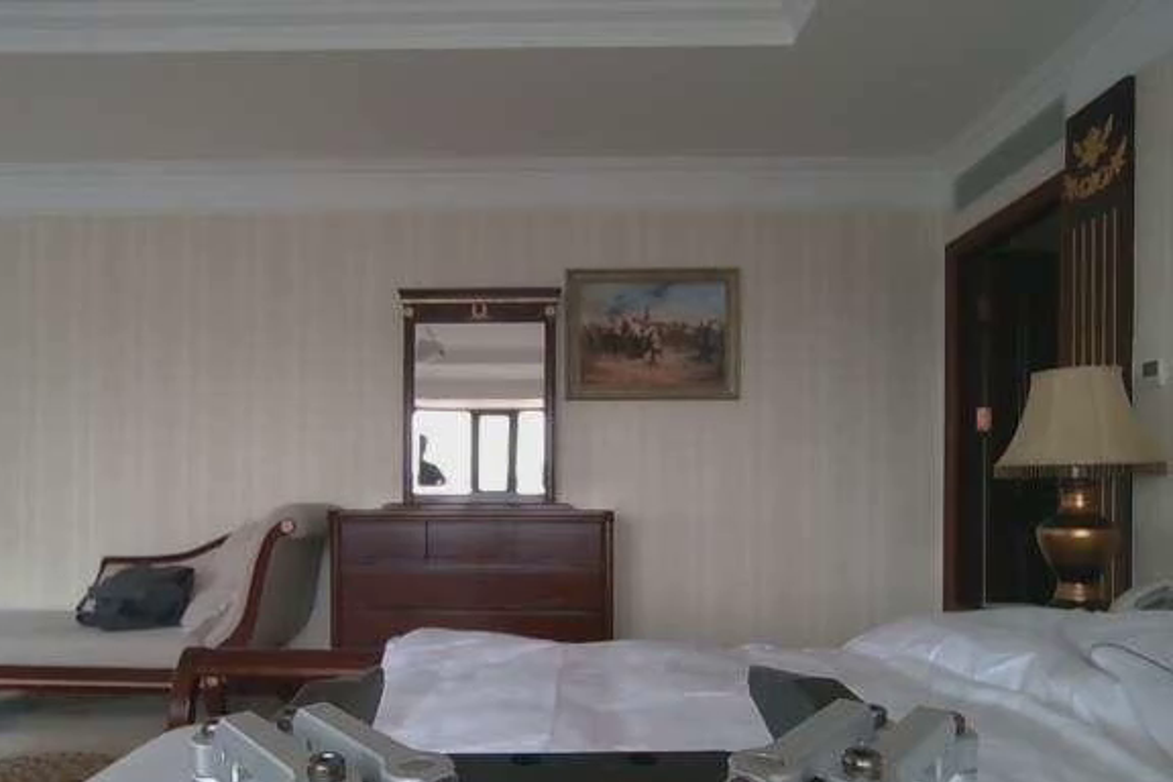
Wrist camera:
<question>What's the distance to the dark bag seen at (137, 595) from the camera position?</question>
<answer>319 centimetres.</answer>
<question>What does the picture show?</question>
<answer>A gripper faces a bed with white bedding in a room with a wooden dresser and mirror, a chaise holding a dark bag, a framed painting and a table lamp.</answer>
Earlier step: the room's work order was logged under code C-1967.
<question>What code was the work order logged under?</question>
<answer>C-1967</answer>
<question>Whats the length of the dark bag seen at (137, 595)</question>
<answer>43 centimetres.</answer>
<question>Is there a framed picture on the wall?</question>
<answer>Yes, a framed picture hangs on the wall.</answer>
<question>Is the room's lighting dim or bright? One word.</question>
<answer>Dim</answer>
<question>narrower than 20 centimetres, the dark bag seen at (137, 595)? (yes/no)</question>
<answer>No.</answer>
